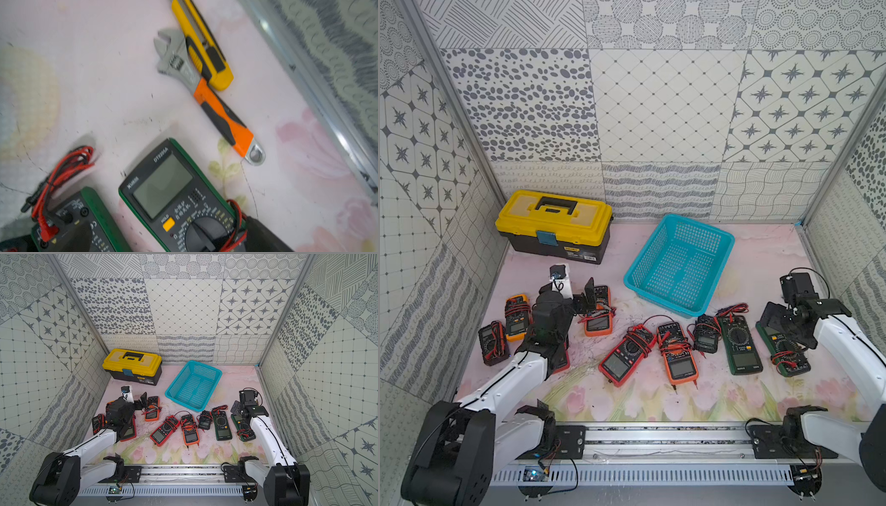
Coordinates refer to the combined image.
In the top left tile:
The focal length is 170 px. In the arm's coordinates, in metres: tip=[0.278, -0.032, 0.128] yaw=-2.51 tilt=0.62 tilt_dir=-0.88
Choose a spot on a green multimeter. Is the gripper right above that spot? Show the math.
Green multimeter: at (162, 187)
Spot straight below the gripper: (169, 196)
Offset right in the picture ≈ -0.009 m
Offset up in the picture ≈ 0.009 m
Picture right, in the arm's axes = (cos(yaw), sin(yaw)) = (cos(-2.51), sin(-2.51)) = (-0.807, -0.590)
Picture up, in the arm's axes = (-sin(yaw), cos(yaw)) = (0.590, -0.807)
Move = offset right × picture right + offset up × picture up = -0.009 × (-0.807, -0.590) + 0.009 × (0.590, -0.807) = (0.013, -0.002) m
Goal = tip + move = (0.278, -0.032) + (0.013, -0.002) = (0.291, -0.034) m
Length of the move = √(0.013² + (-0.002)²) = 0.013 m
Lined up (within 0.02 m)? 0.013 < 0.02, so yes
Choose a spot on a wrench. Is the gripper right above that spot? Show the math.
Wrench: at (212, 98)
Spot straight below the gripper: (169, 196)
Offset right in the picture ≈ 0.053 m
Offset up in the picture ≈ 0.108 m
Picture right, in the arm's axes = (cos(yaw), sin(yaw)) = (cos(-2.51), sin(-2.51)) = (-0.807, -0.590)
Picture up, in the arm's axes = (-sin(yaw), cos(yaw)) = (0.590, -0.807)
Move = offset right × picture right + offset up × picture up = 0.053 × (-0.807, -0.590) + 0.108 × (0.590, -0.807) = (0.021, -0.118) m
Goal = tip + move = (0.278, -0.032) + (0.021, -0.118) = (0.299, -0.150) m
Length of the move = √(0.021² + (-0.118)²) = 0.120 m
Lined up (within 0.02 m)? 0.120 ≥ 0.02, so no
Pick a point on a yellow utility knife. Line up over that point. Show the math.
Yellow utility knife: at (202, 41)
Spot straight below the gripper: (169, 196)
Offset right in the picture ≈ 0.042 m
Offset up in the picture ≈ 0.178 m
Picture right, in the arm's axes = (cos(yaw), sin(yaw)) = (cos(-2.51), sin(-2.51)) = (-0.807, -0.590)
Picture up, in the arm's axes = (-sin(yaw), cos(yaw)) = (0.590, -0.807)
Move = offset right × picture right + offset up × picture up = 0.042 × (-0.807, -0.590) + 0.178 × (0.590, -0.807) = (0.071, -0.168) m
Goal = tip + move = (0.278, -0.032) + (0.071, -0.168) = (0.349, -0.200) m
Length of the move = √(0.071² + (-0.168)²) = 0.182 m
Lined up to begin with (within 0.02 m)? 0.182 ≥ 0.02, so no
